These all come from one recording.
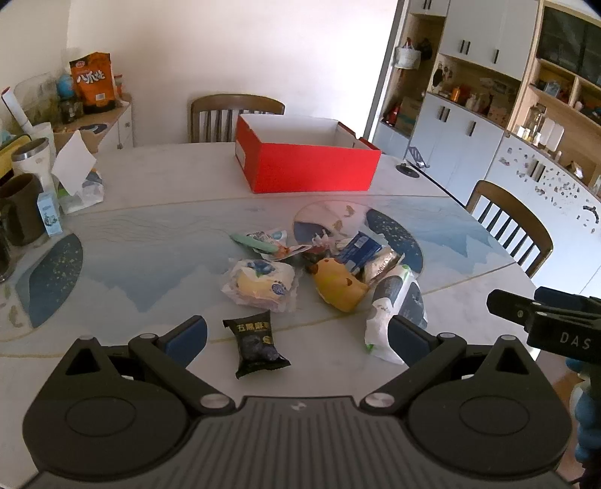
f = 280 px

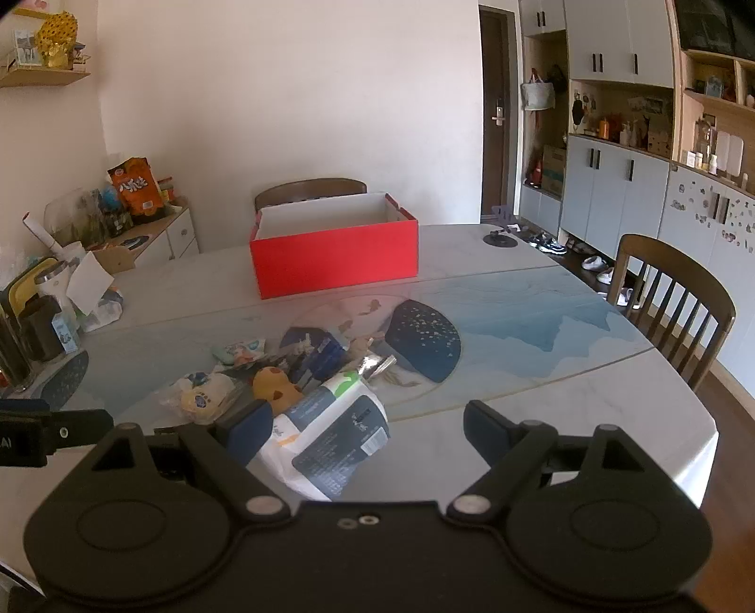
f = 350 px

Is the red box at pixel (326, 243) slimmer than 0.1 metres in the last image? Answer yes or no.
No.
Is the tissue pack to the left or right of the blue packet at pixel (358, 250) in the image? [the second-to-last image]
left
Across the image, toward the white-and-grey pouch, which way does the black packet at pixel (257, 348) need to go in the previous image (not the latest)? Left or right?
right
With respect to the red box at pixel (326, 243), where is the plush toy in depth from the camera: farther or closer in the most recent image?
closer
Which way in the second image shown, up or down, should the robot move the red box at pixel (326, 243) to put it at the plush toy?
down
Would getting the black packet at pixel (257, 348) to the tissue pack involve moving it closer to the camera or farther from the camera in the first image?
farther
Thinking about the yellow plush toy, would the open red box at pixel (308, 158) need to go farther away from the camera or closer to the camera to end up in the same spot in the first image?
closer
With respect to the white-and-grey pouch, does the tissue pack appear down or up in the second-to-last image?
up
